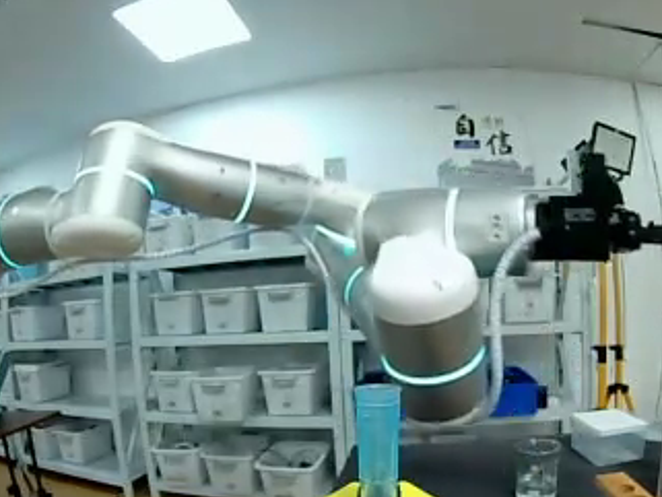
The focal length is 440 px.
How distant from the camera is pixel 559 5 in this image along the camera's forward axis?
6.131 feet

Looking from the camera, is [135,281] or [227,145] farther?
[227,145]

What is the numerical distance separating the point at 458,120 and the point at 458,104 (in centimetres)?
12.4

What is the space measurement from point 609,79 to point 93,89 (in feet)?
11.730

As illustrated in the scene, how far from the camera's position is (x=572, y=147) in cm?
243.0

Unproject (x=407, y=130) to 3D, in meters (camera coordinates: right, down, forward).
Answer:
(0.461, -0.754, 2.663)

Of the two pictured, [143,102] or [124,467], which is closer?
[124,467]

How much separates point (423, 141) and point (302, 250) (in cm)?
110.6

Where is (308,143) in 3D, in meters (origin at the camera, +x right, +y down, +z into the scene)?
(-0.156, -0.688, 2.786)

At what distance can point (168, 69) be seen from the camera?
2.590 m

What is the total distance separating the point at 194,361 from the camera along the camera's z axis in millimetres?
2643

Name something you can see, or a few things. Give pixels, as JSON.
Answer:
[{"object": "beaker", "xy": [541, 471]}, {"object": "clear test tube", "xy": [376, 467]}]

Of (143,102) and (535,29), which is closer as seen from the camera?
(535,29)

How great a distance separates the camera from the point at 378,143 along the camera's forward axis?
2.688 m

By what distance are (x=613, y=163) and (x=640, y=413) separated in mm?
1602

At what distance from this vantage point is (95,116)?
3.025 metres

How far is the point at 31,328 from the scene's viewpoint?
2.449 metres

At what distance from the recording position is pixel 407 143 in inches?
104.28
